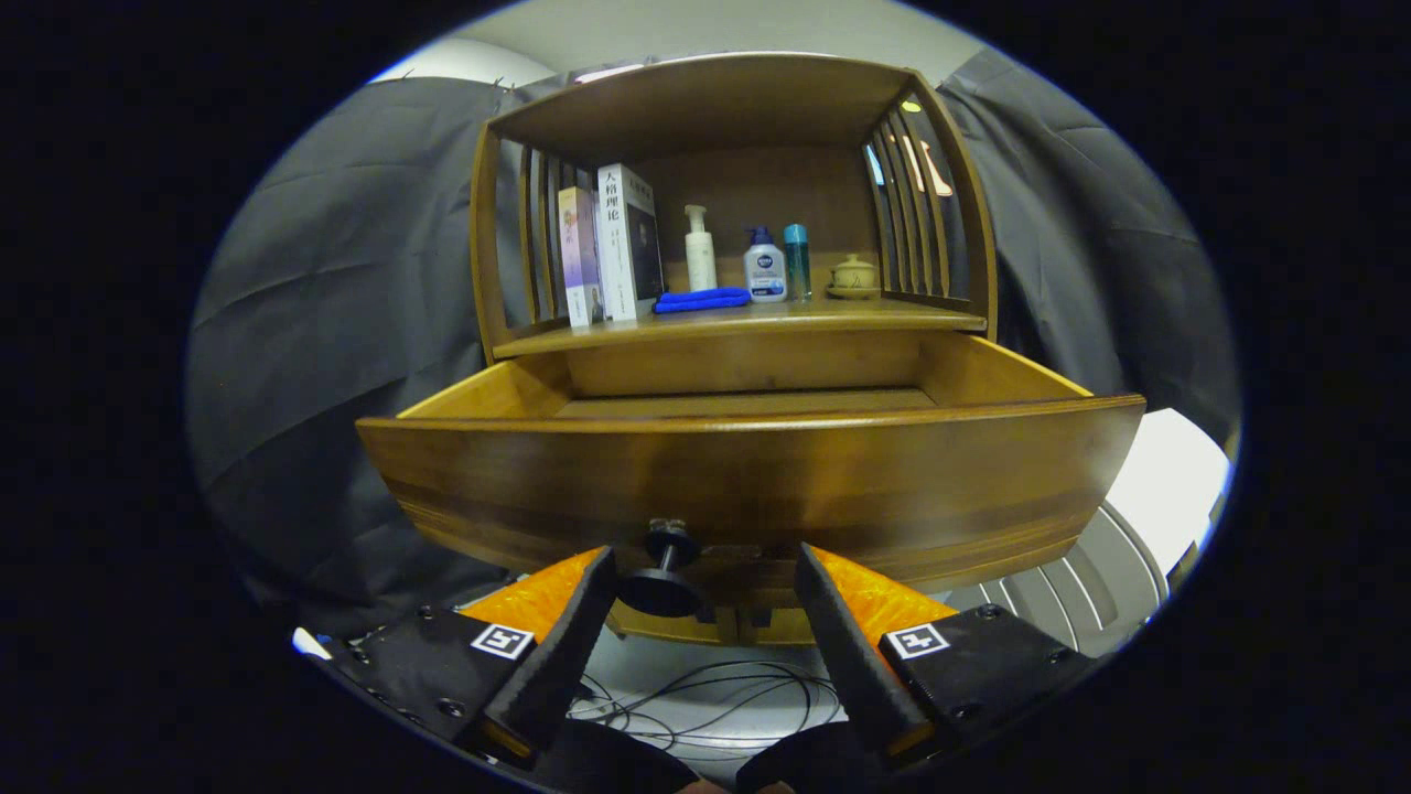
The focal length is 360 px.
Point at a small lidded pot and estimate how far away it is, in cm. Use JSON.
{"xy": [853, 276], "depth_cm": 49.3}
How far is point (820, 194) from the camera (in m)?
0.521
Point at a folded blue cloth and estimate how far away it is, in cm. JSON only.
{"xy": [702, 300], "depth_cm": 48.4}
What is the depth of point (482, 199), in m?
0.286
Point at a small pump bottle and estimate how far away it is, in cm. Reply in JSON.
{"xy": [764, 268], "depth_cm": 50.4}
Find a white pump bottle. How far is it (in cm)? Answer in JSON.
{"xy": [700, 250], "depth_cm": 51.1}
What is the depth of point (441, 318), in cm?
69.3
